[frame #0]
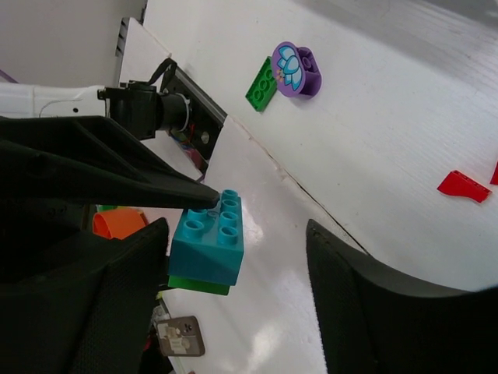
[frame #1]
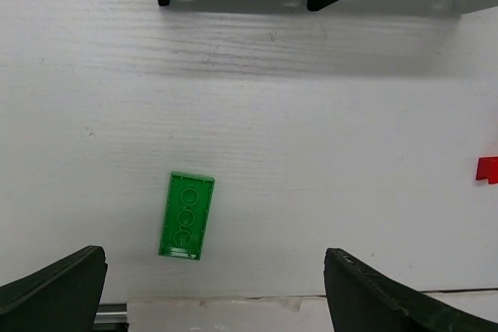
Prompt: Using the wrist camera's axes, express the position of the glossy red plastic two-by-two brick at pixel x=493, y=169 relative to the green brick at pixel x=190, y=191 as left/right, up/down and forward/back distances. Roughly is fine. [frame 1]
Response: Right by 24 cm / up by 2 cm / forward by 2 cm.

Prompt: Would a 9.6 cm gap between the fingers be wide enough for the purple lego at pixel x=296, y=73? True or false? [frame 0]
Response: True.

